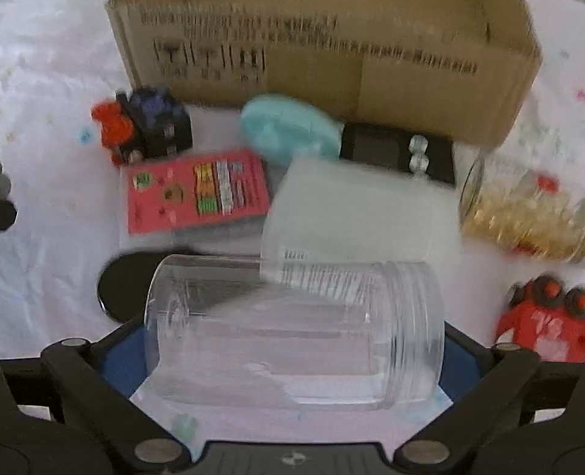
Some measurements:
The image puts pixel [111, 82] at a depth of 30 centimetres.
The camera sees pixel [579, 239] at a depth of 20 centimetres.
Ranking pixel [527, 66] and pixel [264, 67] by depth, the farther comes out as pixel [264, 67].
